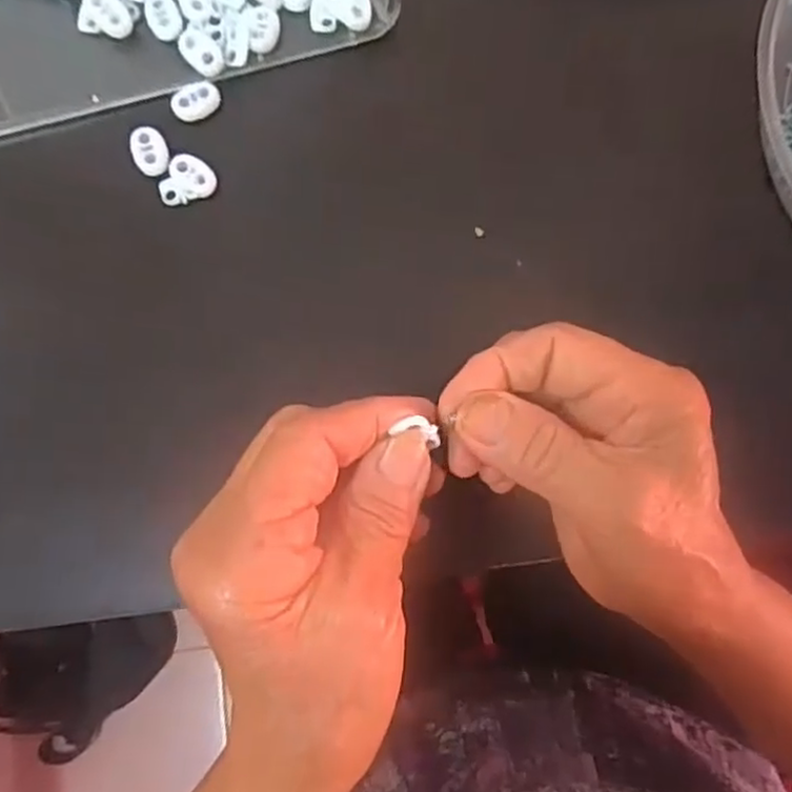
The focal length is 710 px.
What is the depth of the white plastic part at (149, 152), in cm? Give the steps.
Edges: (150, 126), (150, 178)
True span ≈ 2.4 cm
Span in the image = 178 − 126 = 52 px
Distance = focal length × true span ÷ span in the image = 710 × 2.4 ÷ 52 = 32.8 cm
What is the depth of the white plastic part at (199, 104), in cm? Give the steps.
Edges: (170, 101), (222, 101)
True span ≈ 2.4 cm
Span in the image = 222 − 170 = 52 px
Distance = focal length × true span ÷ span in the image = 710 × 2.4 ÷ 52 = 32.8 cm
